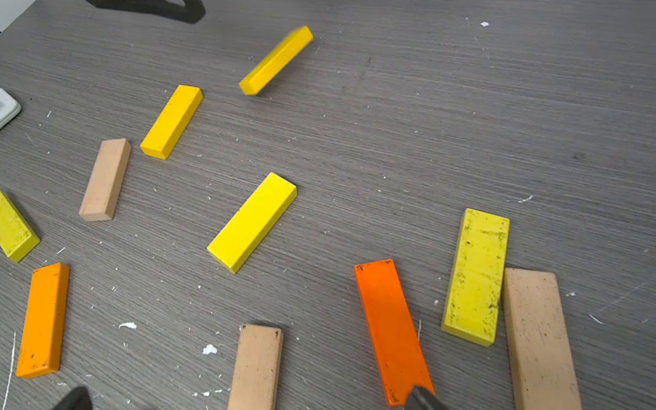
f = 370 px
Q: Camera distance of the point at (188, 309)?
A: Roughly 288 millimeters
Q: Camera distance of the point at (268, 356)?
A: Roughly 255 millimeters
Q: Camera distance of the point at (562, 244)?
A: Roughly 305 millimeters
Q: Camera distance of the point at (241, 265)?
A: Roughly 299 millimeters
